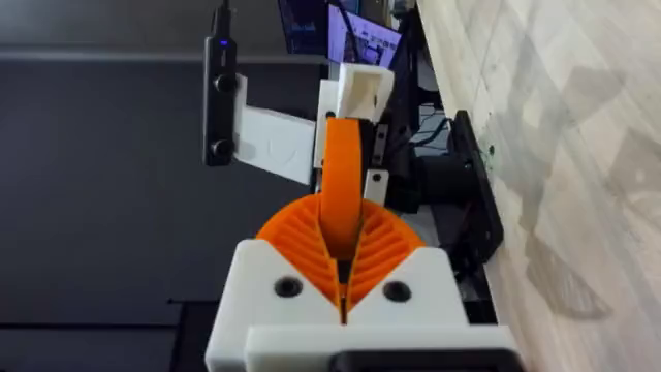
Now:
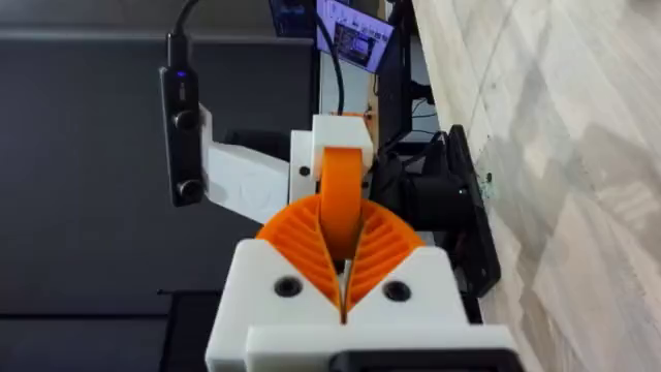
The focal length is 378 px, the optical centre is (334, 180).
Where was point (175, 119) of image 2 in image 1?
[215, 82]
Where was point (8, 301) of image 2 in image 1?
[20, 310]
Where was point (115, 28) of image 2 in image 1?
[132, 49]
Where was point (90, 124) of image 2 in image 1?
[105, 139]
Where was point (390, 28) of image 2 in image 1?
[398, 36]
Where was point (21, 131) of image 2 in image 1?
[39, 146]
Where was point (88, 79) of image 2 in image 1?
[105, 96]
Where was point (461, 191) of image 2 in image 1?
[466, 166]
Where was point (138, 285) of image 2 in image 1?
[148, 296]
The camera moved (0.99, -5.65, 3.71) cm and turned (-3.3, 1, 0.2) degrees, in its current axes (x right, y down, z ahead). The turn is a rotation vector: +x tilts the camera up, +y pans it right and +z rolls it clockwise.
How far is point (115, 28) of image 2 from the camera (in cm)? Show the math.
Same point in image 1: (132, 49)
Lens distortion: small
Corrected for the turn = (132, 49) rotated by (3.3, -1, -0.2) degrees = (118, 23)
Parallax in y = 23 - 28 = -5 px, too small to triangulate
Estimated depth ≈ 334.8 cm
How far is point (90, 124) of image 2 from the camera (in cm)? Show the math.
Same point in image 1: (105, 139)
Lens distortion: small
Corrected for the turn = (105, 139) rotated by (3.3, -1, -0.2) degrees = (94, 117)
Parallax in y = 117 - 124 = -7 px, too small to triangulate
Estimated depth ≈ 285.3 cm
